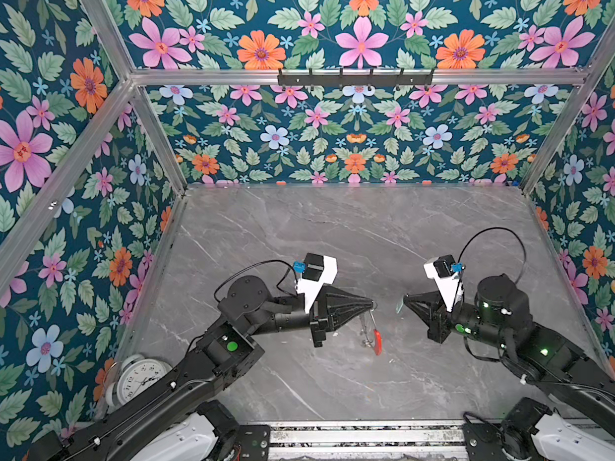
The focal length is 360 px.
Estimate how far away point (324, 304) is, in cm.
56.1
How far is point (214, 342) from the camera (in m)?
0.550
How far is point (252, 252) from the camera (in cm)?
106.9
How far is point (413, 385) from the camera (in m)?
0.839
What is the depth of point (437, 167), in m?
1.219
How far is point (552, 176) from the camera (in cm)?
114.6
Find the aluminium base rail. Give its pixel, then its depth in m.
(446, 443), 0.767 m
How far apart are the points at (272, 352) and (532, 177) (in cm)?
99.2
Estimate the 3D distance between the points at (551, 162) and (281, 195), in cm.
87.5
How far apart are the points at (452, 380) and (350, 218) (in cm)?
53.5
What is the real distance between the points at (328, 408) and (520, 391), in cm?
44.0
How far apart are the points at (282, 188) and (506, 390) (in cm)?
86.5
